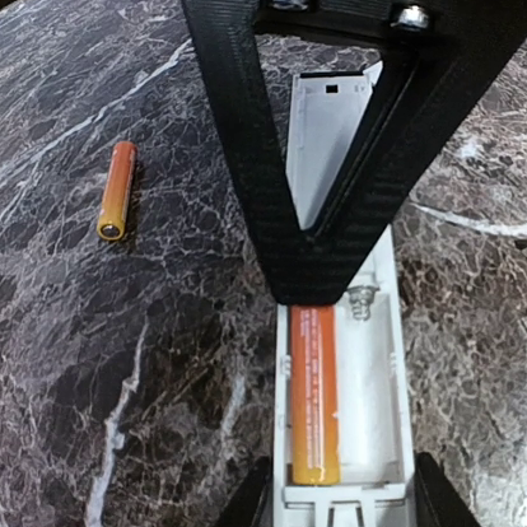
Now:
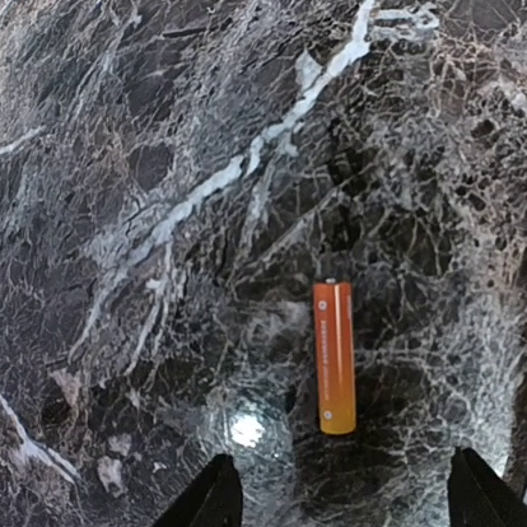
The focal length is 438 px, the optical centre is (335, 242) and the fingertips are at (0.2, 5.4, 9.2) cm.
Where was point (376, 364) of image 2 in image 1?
[148, 197]
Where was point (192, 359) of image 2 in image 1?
[29, 219]
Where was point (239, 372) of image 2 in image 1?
[56, 219]
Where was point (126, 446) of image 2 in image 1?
out of view
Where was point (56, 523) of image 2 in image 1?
out of view
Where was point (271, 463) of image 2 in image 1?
[58, 283]
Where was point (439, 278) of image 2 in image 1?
[199, 145]
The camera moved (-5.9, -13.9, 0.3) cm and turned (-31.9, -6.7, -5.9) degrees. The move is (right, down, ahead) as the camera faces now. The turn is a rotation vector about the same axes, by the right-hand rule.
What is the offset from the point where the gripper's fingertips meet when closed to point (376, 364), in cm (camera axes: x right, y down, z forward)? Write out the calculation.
Match in image 1: (148, 197)
Lens distortion: noticeable, but triangulation still works here
Corrected for the turn = (148, 197) rotated by (31.9, 6.7, 5.9) degrees = (188, -110)
Disparity in y = -110 - 364 = -474 px
Pixels from centre = -110 - 242 = -352 px
Depth = (focal length * move down - pixels from centre * move ahead) / disparity = (438 * (-13.9) - (-352) * 0.3) / (-474) = (-6088.2 - (-105.6)) / (-474) = -5982.6 / (-474) = 12.6 cm
Right of the camera = (x - centre x) * depth / focal length = (376 - 335) * 12.6 / 438 = 1.2 cm
Down from the camera = (y - centre y) * depth / focal length = (364 - 242) * 12.6 / 438 = 3.5 cm
Offset = (right, down, depth) - fingertips = (1.2, 3.5, 12.6) - (0.2, 5.4, 9.2) = (1.0, -1.9, 3.4) cm
Between the fingers? no
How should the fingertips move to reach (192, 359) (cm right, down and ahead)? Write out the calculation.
Match in image 1: (29, 219)
Lens distortion: noticeable, but triangulation still works here
Corrected for the turn = (29, 219) rotated by (31.9, 6.7, 5.9) degrees = (60, -87)
Disparity in y = -87 - 359 = -446 px
Pixels from centre = -87 - 242 = -329 px
Depth = (focal length * move down - pixels from centre * move ahead) / disparity = (438 * (-13.9) - (-329) * 0.3) / (-446) = (-6088.2 - (-98.7)) / (-446) = -5989.5 / (-446) = 13.4 cm
Right of the camera ~ -4.6 cm
Down from the camera ~ 3.8 cm
Offset = (right, down, depth) - fingertips = (-4.6, 3.8, 13.4) - (0.2, 5.4, 9.2) = (-4.8, -1.6, 4.2) cm
Between the fingers? no
